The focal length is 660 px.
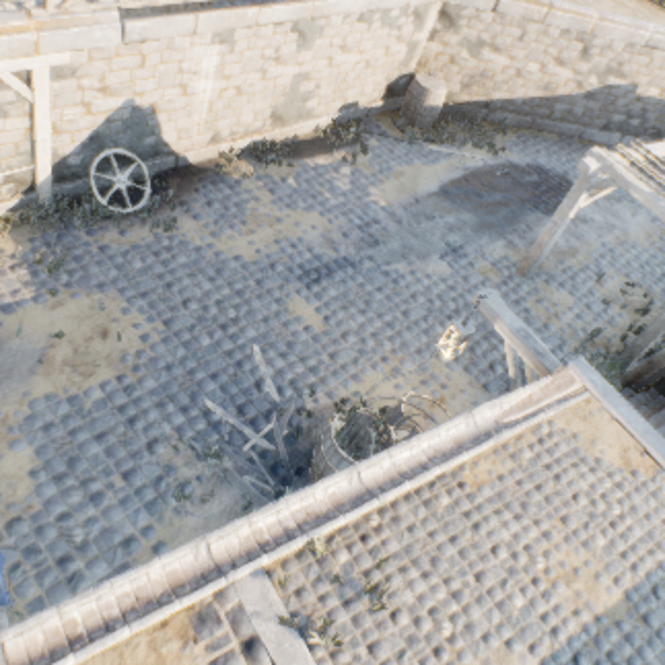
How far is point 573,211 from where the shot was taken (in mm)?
13063

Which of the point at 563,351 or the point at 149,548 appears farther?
the point at 563,351

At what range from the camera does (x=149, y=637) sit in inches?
183

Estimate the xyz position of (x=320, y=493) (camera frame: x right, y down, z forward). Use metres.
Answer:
(-0.12, 1.37, 5.70)

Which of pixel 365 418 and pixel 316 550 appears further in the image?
pixel 365 418

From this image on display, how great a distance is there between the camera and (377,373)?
37.2 ft

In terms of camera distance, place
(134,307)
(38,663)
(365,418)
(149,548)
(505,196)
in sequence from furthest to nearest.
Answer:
(505,196), (134,307), (365,418), (149,548), (38,663)

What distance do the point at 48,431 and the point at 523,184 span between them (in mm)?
13090

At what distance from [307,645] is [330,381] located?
20.2ft

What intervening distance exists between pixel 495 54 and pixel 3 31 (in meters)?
12.7

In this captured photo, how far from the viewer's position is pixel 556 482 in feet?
21.8

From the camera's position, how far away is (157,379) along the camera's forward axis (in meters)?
9.97

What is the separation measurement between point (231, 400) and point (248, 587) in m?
5.23

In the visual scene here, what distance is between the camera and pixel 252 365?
35.1 ft

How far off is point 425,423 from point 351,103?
9.13 meters

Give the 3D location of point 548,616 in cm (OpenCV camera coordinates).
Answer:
(179, 236, 568)

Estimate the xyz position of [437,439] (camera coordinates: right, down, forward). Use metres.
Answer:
(1.00, 1.03, 6.48)

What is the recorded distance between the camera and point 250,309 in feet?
37.6

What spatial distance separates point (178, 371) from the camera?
10.2m

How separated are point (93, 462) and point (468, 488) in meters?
5.17

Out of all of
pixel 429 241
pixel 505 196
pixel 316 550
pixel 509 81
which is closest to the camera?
pixel 316 550

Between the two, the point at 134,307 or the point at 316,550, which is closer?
the point at 316,550

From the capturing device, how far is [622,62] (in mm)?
18229
